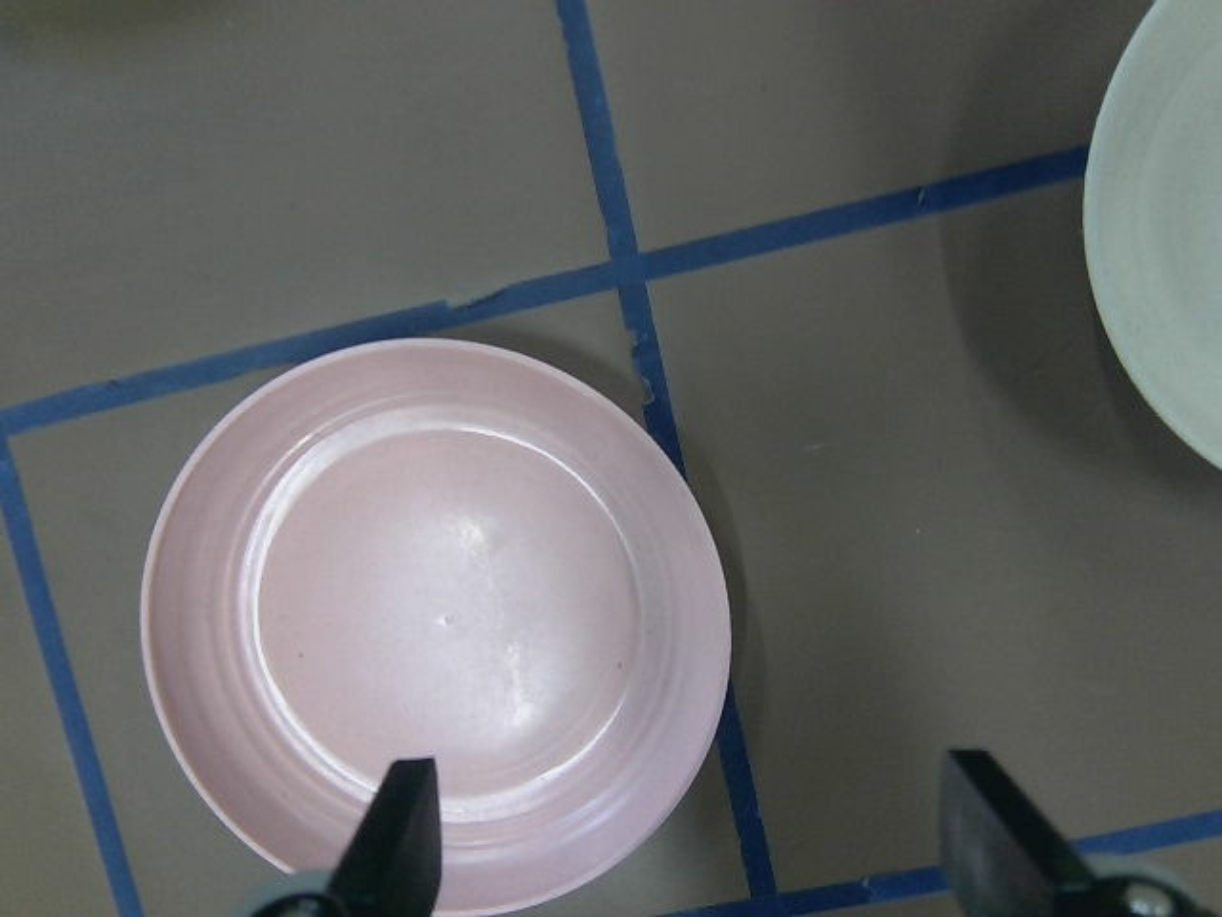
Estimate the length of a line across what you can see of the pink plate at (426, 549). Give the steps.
True span: about 20.2 cm
Opposite edges: (153, 540), (721, 702)
Apparent span = sqrt((721 - 153)^2 + (702 - 540)^2) = 591 px
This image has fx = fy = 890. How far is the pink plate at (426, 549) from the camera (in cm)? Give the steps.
Depth = focal length * true span / apparent span = 890 * 20.2 / 591 = 30.4 cm
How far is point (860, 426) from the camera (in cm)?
30.8
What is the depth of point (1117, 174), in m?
0.275
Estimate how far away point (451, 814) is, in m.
0.328
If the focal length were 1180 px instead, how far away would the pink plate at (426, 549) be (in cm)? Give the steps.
Depth = focal length * true span / apparent span = 1180 * 20.2 / 591 = 40.3 cm
